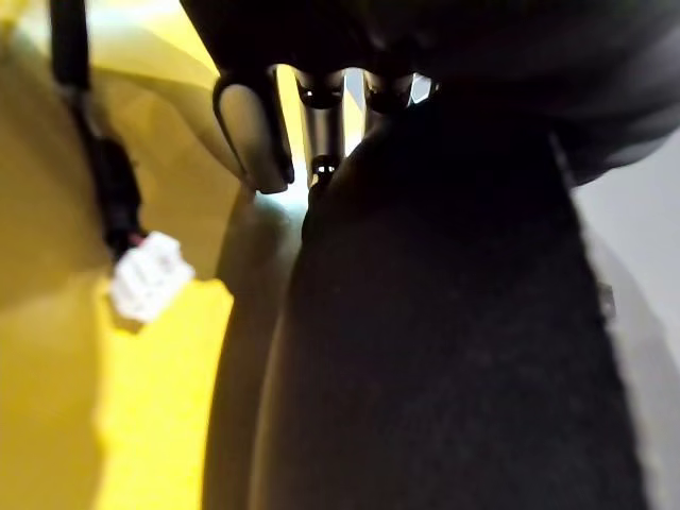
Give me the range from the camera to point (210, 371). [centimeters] 6.3 centimeters
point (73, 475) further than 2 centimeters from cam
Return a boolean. true
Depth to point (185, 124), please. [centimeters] 7.9 centimeters
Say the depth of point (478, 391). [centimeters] 4.0 centimeters
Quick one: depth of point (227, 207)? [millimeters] 82 millimeters
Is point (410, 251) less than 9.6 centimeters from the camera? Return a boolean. true
